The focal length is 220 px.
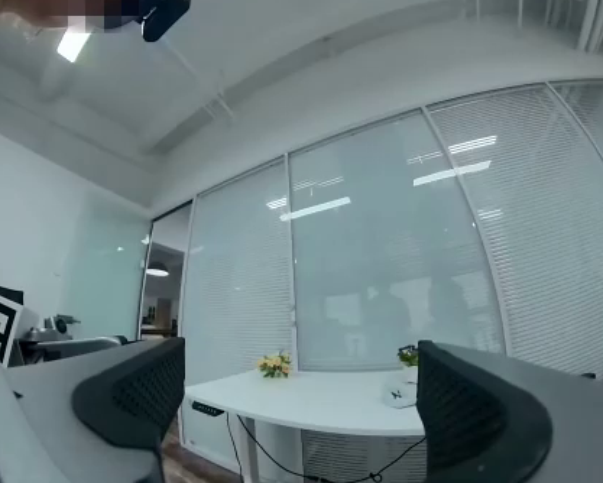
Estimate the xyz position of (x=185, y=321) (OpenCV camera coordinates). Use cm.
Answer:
(-95.3, 67.2, 162.8)

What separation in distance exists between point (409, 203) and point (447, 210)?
211mm

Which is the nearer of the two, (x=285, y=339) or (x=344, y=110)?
(x=285, y=339)

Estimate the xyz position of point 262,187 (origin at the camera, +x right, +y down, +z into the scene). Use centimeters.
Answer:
(-31.1, -43.4, 169.9)

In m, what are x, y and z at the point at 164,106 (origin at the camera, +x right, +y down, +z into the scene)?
(-1.628, -1.607, 2.073)

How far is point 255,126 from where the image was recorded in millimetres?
1981

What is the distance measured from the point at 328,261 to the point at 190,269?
1.25 metres

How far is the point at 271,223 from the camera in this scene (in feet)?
5.07

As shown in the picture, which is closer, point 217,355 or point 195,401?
point 195,401

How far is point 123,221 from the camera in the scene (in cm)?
209.7

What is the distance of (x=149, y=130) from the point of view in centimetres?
223.9

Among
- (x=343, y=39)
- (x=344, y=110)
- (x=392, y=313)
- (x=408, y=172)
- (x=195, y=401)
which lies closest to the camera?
(x=195, y=401)

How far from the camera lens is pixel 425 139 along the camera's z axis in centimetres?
121.6

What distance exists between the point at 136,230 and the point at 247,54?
2.29 m

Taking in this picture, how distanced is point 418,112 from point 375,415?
66.96 inches

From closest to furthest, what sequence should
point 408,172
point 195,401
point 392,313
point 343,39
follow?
point 195,401
point 392,313
point 408,172
point 343,39

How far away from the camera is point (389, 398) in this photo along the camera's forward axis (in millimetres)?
560

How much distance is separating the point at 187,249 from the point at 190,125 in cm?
175.3

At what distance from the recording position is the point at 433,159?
3.820ft

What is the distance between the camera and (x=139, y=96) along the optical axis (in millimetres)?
1890

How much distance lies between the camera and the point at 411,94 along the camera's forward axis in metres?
1.33

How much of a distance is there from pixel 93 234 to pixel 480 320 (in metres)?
3.20

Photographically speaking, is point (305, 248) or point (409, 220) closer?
point (409, 220)
